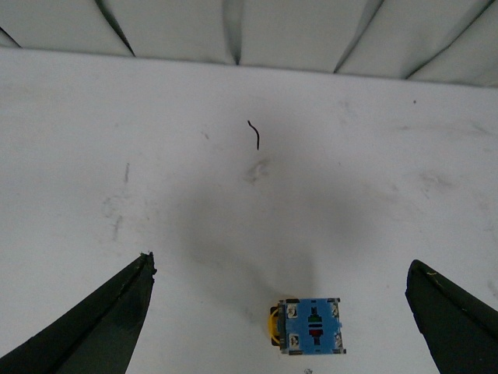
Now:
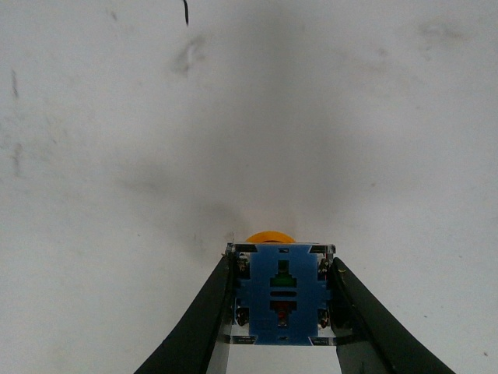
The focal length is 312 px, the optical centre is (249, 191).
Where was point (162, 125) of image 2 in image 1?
[231, 218]
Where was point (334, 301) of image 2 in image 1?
on the gripper
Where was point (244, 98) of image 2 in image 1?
[294, 207]
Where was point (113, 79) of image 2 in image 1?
[199, 179]
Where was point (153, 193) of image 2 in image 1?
[218, 269]
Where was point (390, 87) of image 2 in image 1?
[400, 214]
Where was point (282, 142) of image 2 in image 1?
[319, 243]
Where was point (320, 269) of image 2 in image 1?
on the gripper
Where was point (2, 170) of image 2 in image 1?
[104, 234]
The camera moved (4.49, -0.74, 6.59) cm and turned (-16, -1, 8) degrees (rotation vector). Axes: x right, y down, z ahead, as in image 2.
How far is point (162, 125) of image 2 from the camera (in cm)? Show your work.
Same point in image 1: (231, 218)
Lens distortion: small
With the camera's turn undone = (231, 218) rotated by (16, 1, -8) degrees = (234, 132)
Parallax in x = 234 - 162 = 72 px
Pixels from centre = 234 - 249 = -15 px
Depth = (focal length · move right - pixels from centre · move ahead) / parallax = (312 · 4.49 - (-15) · 6.59) / 72 = (1400.88 - (-98.85)) / 72 = 1499.73 / 72 = 20.8 cm
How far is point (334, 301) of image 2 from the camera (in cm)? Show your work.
Same point in image 1: it moves with the camera, so can't triangulate
Estimated depth ≈ 8.8 cm
